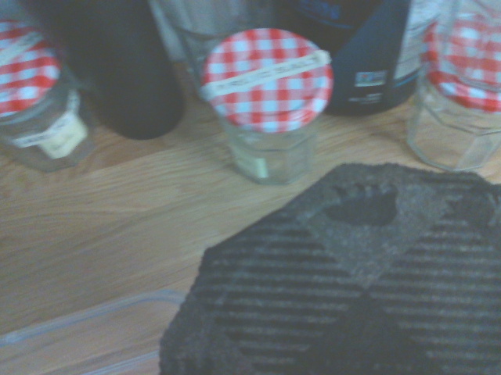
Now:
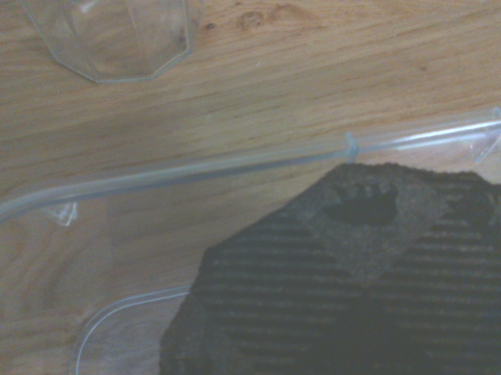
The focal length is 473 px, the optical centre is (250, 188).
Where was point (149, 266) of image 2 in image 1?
out of view
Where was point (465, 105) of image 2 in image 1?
[104, 289]
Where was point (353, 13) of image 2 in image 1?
[48, 235]
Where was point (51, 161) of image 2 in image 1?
out of view
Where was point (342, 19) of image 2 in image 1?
[41, 239]
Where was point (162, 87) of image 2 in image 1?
out of view
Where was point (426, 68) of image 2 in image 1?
[86, 266]
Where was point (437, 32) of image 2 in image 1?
[98, 240]
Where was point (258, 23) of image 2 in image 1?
out of view
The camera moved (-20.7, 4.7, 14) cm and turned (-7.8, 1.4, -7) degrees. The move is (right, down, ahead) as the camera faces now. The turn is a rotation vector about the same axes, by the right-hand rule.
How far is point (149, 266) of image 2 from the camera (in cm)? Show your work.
Match in image 1: out of view, so can't triangulate
Depth ≈ 17.1 cm
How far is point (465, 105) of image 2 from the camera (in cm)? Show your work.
Match in image 1: (104, 289)
Lens distortion: small
Corrected for the turn = (104, 289) rotated by (7.8, -1.4, 7) degrees = (87, 205)
Disparity in x = 87 − 465 = -378 px
Pixels from centre = 87 − 250 = -163 px
Depth = (focal length × move right − pixels from centre × move ahead) ÷ disparity = (473 × (-20.7) − (-163) × 14) ÷ (-378) = (-9791.1 − (-2282)) ÷ (-378) = -7509.1 ÷ (-378) = 19.9 cm
